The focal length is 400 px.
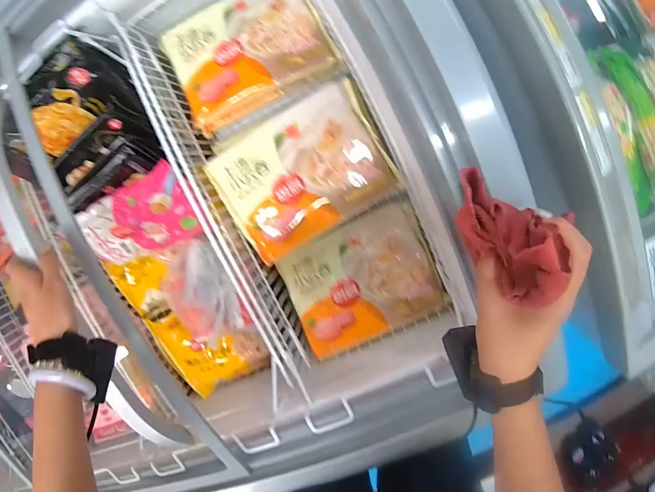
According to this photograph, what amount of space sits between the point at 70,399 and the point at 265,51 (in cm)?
52.5

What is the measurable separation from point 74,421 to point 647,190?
0.77m

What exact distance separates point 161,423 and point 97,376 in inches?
4.85

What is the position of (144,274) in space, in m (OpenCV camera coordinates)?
(-0.333, 0.047, 0.678)

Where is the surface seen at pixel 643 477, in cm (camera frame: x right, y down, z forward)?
(99.6, 68.9, 80.3)

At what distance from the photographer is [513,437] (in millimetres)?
282

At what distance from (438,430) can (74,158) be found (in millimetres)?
663

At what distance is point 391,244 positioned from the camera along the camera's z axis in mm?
647

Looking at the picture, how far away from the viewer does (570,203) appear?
379 millimetres

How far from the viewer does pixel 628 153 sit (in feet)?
1.37

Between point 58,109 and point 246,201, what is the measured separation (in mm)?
338

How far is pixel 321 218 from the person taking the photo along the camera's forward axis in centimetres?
60.5

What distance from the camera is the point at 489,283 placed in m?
0.29

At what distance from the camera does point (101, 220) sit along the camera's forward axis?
56.4 cm

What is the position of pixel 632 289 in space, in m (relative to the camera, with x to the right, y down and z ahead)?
(0.331, 0.039, 0.344)

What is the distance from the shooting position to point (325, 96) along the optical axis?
56.4 cm

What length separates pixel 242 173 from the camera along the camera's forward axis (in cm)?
58.7
